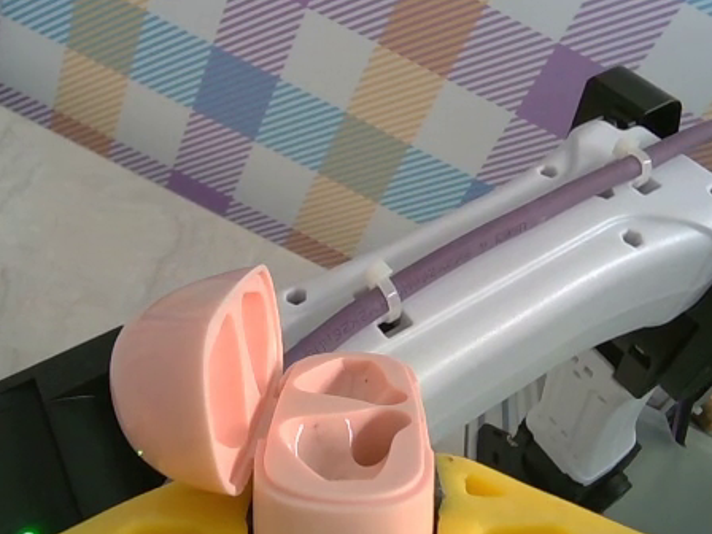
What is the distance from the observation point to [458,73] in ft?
2.306

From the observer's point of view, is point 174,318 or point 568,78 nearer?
point 174,318

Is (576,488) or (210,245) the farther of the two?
(210,245)

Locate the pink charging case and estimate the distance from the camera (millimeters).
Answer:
[342, 514], 60 millimeters

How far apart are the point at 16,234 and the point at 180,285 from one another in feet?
0.524

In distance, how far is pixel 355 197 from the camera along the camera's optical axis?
797mm

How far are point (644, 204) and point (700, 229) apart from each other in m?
0.019

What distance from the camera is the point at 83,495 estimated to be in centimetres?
12.6

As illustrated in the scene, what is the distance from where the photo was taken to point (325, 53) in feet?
2.353

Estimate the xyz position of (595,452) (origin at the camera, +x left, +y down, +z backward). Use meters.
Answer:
(-0.154, 0.119, -0.404)

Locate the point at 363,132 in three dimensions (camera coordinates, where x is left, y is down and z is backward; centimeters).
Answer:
(-0.8, -16.2, -75.4)

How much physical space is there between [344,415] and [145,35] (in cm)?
77.3

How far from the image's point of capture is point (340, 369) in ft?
0.289

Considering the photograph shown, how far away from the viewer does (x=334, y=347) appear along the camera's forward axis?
149 mm

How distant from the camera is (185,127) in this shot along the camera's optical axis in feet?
2.597

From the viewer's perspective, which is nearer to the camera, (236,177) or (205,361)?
(205,361)

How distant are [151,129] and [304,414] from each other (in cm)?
79.5

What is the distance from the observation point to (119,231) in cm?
65.2
